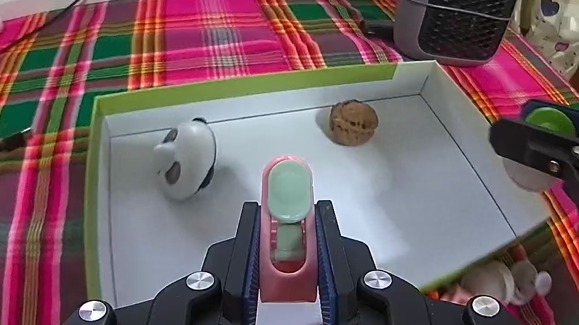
Is the walnut seen at column 352, row 122 farther from the camera than the pale green insert seen at column 286, row 219, or is it the other way around?
=> the walnut
How wide is the walnut seen at column 352, row 122 where the fingers would close on it in millimeters?
=> 33 millimetres
Camera-to-green-rimmed white shallow box seen at column 458, row 191 range in millimeters?
=> 211 millimetres
i need the depth for the pink-and-green plaid cloth seen at column 182, row 42
(in millimeters)
=> 289 millimetres
